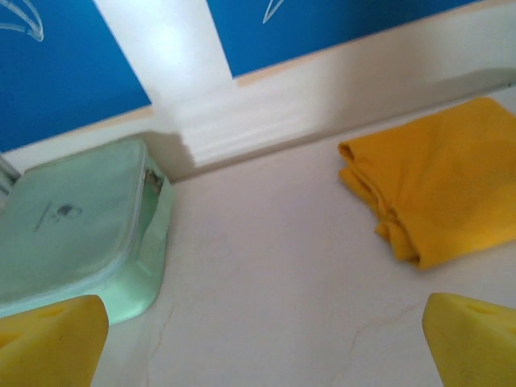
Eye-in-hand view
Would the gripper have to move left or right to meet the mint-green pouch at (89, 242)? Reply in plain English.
Relative to the end effector, the mint-green pouch at (89, 242) falls on the left.
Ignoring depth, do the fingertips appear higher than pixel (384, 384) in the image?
Yes.
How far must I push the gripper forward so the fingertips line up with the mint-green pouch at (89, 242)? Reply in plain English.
For the fingertips to be even with the mint-green pouch at (89, 242), the arm must advance 22.7 cm.
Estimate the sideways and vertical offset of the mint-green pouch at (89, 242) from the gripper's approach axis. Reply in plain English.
The sideways and vertical offset from the gripper's axis to the mint-green pouch at (89, 242) is 19.5 cm left and 13.3 cm down.
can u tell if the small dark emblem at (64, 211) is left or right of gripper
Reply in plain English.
The small dark emblem at (64, 211) is positioned to the gripper's left.
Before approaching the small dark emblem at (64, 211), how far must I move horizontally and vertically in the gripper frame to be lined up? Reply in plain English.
To center the small dark emblem at (64, 211) on the tool axis, the gripper moves 25.6 cm left and 12.8 cm down.
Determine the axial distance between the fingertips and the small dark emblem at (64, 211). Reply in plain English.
The remaining forward travel before the fingers are even with the small dark emblem at (64, 211) is 28.8 cm.
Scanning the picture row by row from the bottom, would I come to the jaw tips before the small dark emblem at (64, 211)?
Yes.
